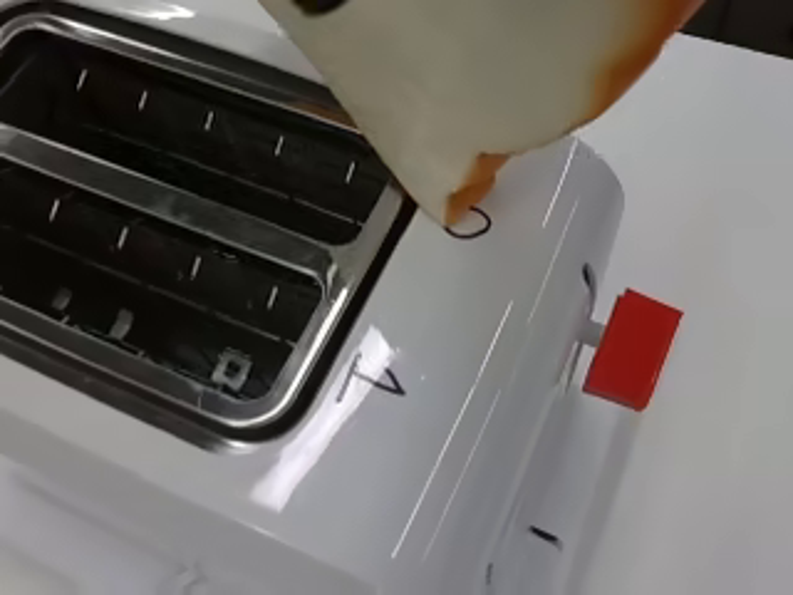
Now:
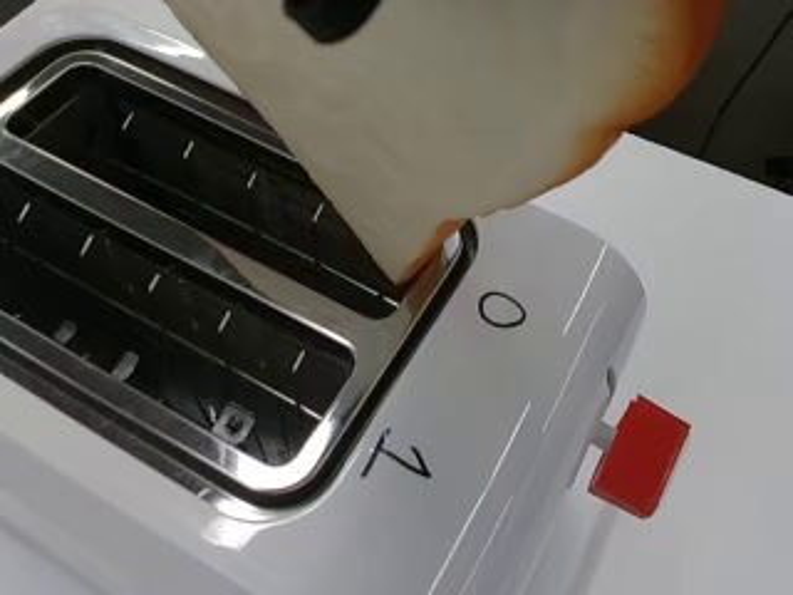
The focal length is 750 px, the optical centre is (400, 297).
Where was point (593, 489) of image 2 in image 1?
[586, 388]
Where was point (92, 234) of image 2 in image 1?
[58, 198]
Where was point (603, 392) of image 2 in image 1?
[582, 289]
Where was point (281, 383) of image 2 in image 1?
[265, 321]
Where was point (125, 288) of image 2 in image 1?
[106, 249]
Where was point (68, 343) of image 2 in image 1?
[65, 309]
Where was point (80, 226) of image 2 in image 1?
[46, 193]
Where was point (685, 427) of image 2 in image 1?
[677, 315]
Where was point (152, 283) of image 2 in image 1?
[121, 239]
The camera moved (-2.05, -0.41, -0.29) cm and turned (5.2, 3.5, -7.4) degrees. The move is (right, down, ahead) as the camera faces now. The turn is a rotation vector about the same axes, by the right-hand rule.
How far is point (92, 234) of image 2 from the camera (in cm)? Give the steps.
Same point in image 1: (58, 198)
Lens distortion: small
With the camera's turn undone = (58, 198) rotated by (-5.2, -3.5, 7.4) degrees = (17, 218)
Shift in x = 17 - 92 = -75 px
Pixels from centre = 17 - 400 = -383 px
Depth = (focal length × move right - pixels from centre × move ahead) / shift = (750 × (-2.05) - (-383) × (-0.29)) / (-75) = (-1537.5 - 111.07) / (-75) = -1648.57 / (-75) = 22.0 cm
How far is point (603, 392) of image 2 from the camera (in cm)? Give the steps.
Same point in image 1: (582, 289)
Lens distortion: small
With the camera's turn undone = (582, 289) rotated by (-5.2, -3.5, 7.4) degrees = (530, 377)
Shift in x = 530 - 603 = -73 px
Pixels from centre = 530 - 400 = 130 px
Depth = (focal length × move right - pixels from centre × move ahead) / shift = (750 × (-2.05) - 130 × (-0.29)) / (-73) = (-1537.5 - (-37.7)) / (-73) = -1499.8 / (-73) = 20.5 cm
